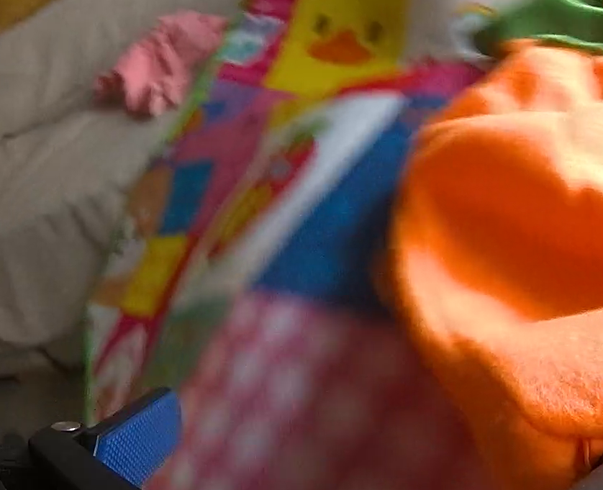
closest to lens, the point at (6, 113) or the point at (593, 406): The point at (593, 406).
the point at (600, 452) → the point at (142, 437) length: 0.097 metres.
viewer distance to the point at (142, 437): 0.119 metres.
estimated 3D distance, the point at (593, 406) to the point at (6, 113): 1.812 metres.
